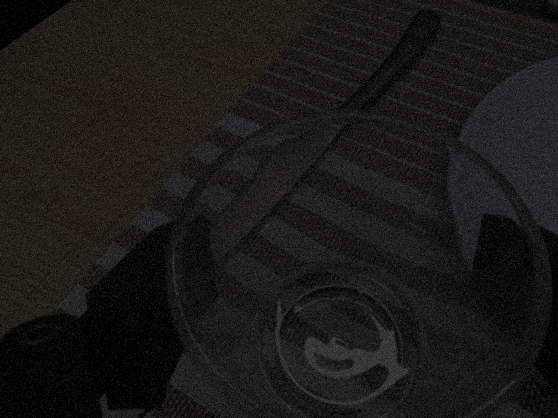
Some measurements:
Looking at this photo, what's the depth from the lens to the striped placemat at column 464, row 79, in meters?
0.20
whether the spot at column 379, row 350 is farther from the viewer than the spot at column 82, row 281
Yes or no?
no
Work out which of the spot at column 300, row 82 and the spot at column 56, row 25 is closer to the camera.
spot at column 300, row 82
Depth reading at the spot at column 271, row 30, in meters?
0.25
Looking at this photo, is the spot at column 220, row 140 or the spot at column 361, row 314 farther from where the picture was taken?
spot at column 220, row 140
